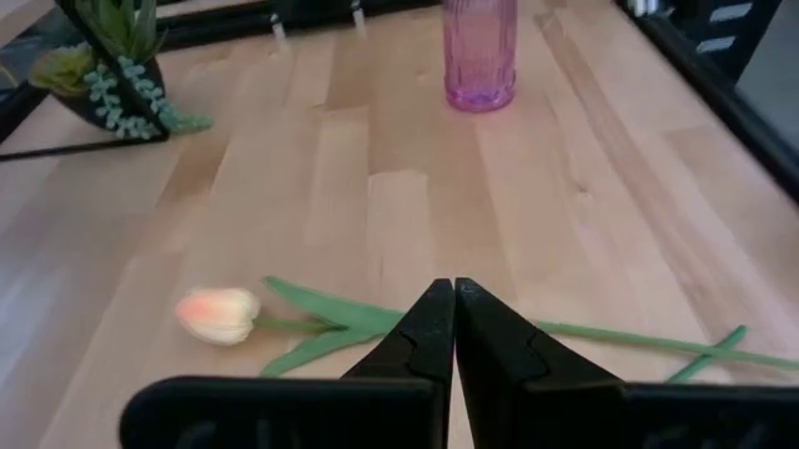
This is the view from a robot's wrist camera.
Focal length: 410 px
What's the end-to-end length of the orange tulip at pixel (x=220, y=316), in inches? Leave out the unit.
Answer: 2
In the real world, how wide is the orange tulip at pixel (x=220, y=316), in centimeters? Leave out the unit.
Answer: 3
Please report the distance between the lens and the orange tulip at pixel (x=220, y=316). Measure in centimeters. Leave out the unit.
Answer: 24
